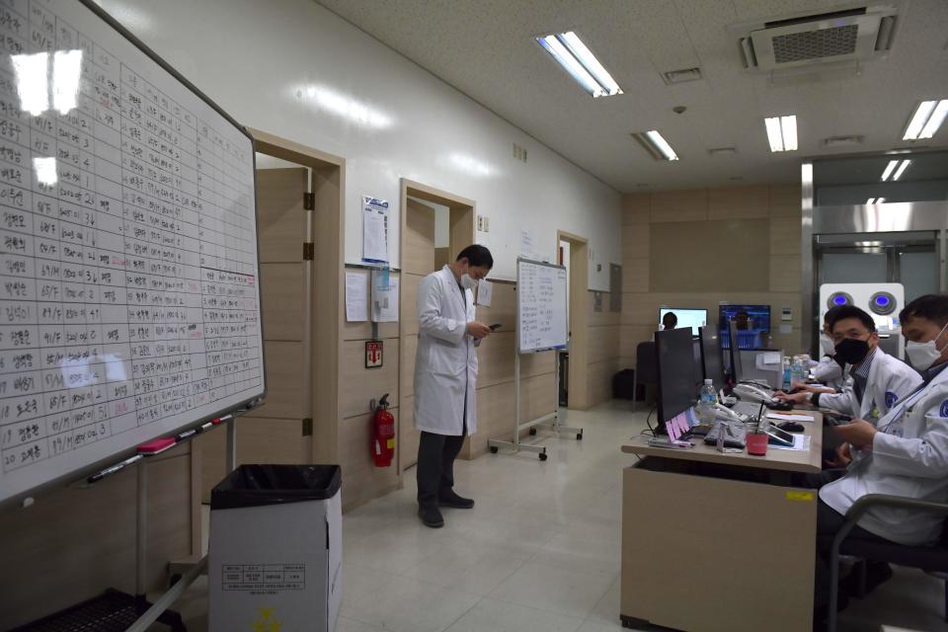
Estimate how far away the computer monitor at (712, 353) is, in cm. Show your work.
Endpoints: (709, 325), (716, 389)
True span ≈ 34.4 cm
Apparent span = √((716 − 709)² + (389 − 325)²) = 64 px
Focal length ≈ 590 px
Distance from the camera = focal length × true span ÷ apparent span = 590 × 34.4 ÷ 64 = 317.1 cm
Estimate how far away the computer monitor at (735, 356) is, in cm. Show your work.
Endpoints: (732, 320), (736, 382)
True span ≈ 39.6 cm
Apparent span = √((736 − 732)² + (382 − 320)²) = 62 px
Distance from the camera = focal length × true span ÷ apparent span = 590 × 39.6 ÷ 62 = 376.8 cm
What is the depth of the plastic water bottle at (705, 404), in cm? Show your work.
Endpoints: (711, 380), (702, 424)
True span ≈ 19.6 cm
Apparent span = √((711 − 702)² + (424 − 380)²) = 45 px
Distance from the camera = focal length × true span ÷ apparent span = 590 × 19.6 ÷ 45 = 257.0 cm
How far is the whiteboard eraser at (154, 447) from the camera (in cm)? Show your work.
Endpoints: (137, 453), (175, 438)
True span ≈ 9.8 cm
Apparent span = √((175 − 137)² + (453 − 438)²) = 41 px
Distance from the camera = focal length × true span ÷ apparent span = 590 × 9.8 ÷ 41 = 141.0 cm
